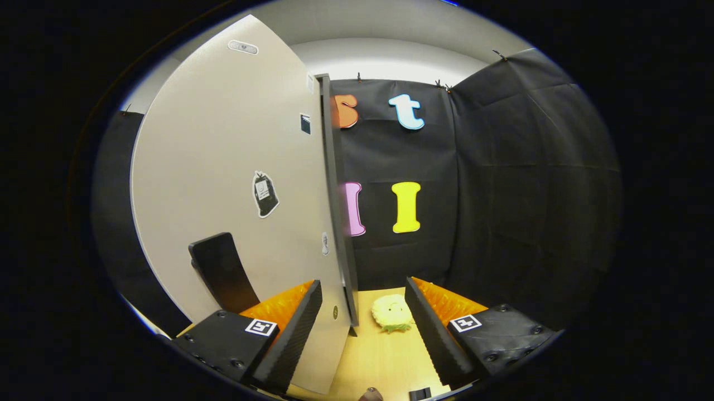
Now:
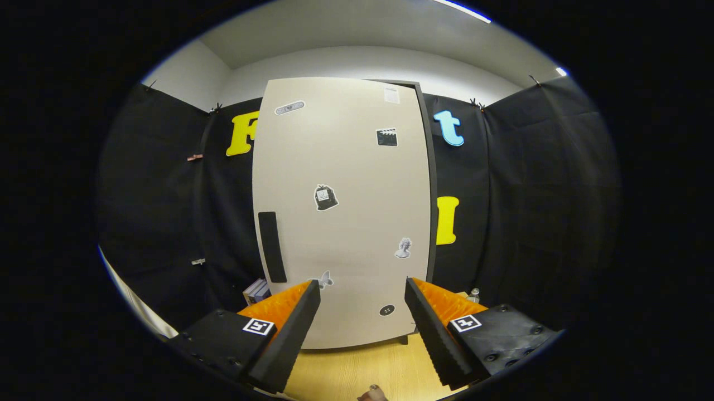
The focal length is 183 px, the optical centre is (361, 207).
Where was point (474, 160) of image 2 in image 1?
[439, 143]
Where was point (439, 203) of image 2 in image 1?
[397, 189]
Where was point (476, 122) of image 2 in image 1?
[441, 104]
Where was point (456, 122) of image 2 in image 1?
[415, 105]
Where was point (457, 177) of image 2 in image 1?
[418, 162]
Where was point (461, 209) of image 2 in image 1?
[425, 194]
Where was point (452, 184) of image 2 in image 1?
[411, 169]
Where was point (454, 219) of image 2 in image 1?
[416, 205]
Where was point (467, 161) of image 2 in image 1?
[430, 144]
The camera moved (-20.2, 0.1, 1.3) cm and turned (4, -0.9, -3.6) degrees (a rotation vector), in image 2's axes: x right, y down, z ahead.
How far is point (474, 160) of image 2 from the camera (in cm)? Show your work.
In image 1: (439, 143)
Lens distortion: too large to triangulate
Estimated depth: about 87.7 cm
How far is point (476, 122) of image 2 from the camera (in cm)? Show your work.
In image 1: (441, 104)
Lens distortion: too large to triangulate
Estimated depth: about 86.9 cm
